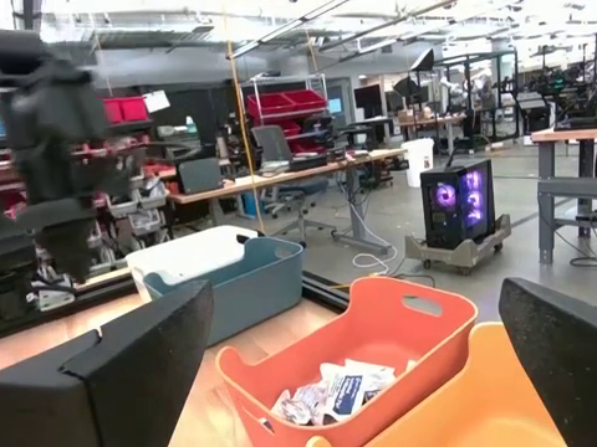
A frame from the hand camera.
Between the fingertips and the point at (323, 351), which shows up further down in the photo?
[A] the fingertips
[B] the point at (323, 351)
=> [B] the point at (323, 351)
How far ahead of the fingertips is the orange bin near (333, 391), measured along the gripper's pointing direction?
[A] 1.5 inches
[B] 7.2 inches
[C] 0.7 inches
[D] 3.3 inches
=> [B] 7.2 inches
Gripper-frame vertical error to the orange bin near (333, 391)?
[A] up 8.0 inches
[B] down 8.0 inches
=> [B] down 8.0 inches
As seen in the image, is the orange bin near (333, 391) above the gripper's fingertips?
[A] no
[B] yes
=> [A] no
